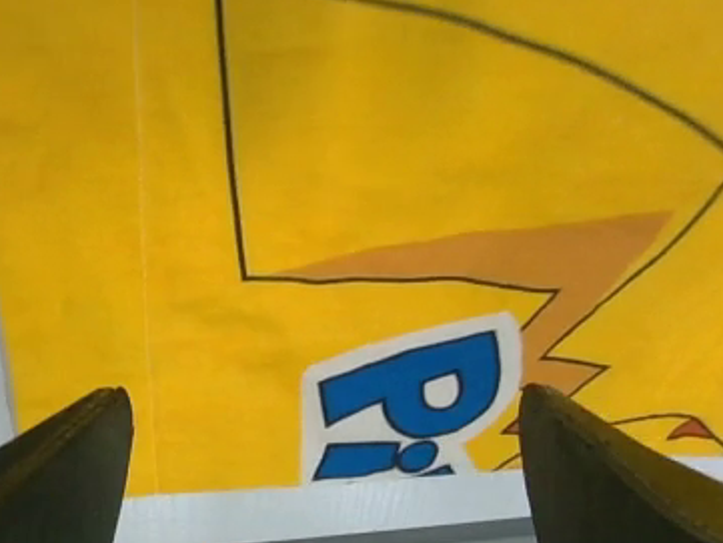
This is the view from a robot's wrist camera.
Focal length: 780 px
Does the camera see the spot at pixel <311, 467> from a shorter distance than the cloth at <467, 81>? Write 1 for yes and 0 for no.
0

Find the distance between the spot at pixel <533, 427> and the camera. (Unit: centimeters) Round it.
14 centimeters

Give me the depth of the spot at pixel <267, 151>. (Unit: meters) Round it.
0.20 meters

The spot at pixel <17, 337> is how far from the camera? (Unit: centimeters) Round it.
22 centimeters

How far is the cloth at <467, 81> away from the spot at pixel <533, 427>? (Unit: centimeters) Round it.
10 centimeters

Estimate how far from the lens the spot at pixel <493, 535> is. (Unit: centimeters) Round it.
36 centimeters

